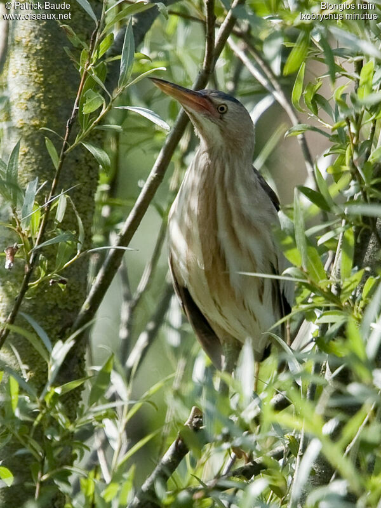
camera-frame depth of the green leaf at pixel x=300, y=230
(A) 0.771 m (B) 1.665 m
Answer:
(A) 0.771 m
